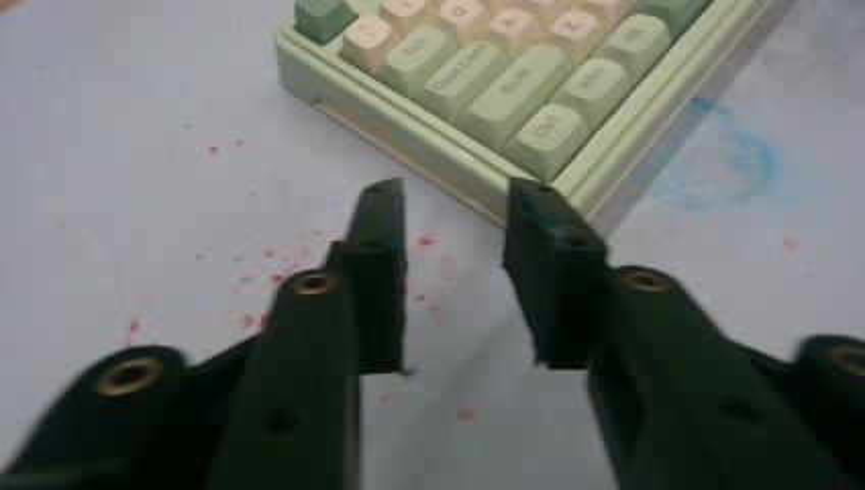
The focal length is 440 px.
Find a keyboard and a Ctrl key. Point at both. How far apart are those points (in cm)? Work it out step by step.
Keyboard: at (496, 88), depth ≈ 14.1 cm
Ctrl key: at (551, 137), depth ≈ 13.0 cm
Difference across the image ≈ 2.3 cm
Depth difference = 14.1 - 13.0 = 1.1 cm
Straight-line distance = √(difference across the image² + depth difference²) = √(2.3² + 1.1²) = 2.5 cm
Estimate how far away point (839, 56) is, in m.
0.159
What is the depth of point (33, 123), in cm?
22.5
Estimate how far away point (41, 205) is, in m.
0.196
